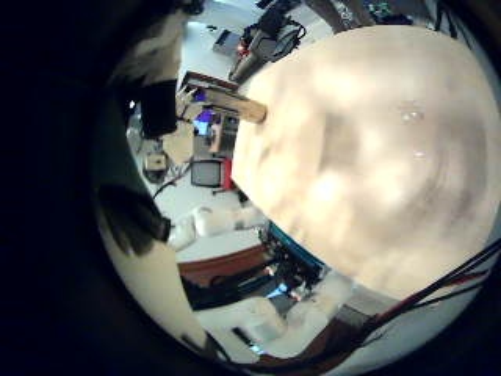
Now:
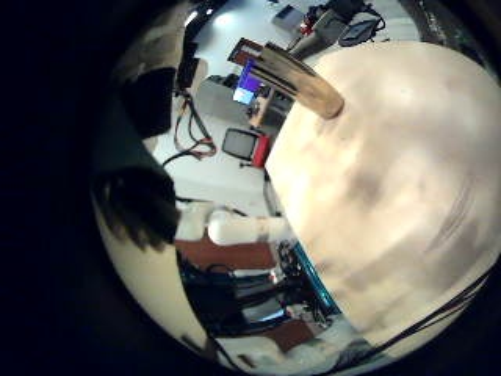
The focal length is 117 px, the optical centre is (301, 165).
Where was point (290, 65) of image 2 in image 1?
[227, 97]
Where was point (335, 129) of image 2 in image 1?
[267, 127]
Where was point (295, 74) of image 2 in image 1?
[233, 102]
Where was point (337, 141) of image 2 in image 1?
[269, 135]
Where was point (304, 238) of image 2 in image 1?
[270, 210]
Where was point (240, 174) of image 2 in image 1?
[215, 203]
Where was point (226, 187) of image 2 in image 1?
hidden
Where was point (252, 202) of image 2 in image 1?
hidden
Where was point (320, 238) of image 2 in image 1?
[277, 202]
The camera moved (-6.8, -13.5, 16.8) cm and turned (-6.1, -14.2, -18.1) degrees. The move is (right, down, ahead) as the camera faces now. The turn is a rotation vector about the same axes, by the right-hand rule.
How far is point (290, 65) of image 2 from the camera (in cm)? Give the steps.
Same point in image 1: (227, 97)
Lens distortion: too large to triangulate
Depth ≈ 23.2 cm
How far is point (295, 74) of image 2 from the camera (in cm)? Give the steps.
Same point in image 1: (233, 102)
Lens distortion: too large to triangulate
Depth ≈ 24.9 cm
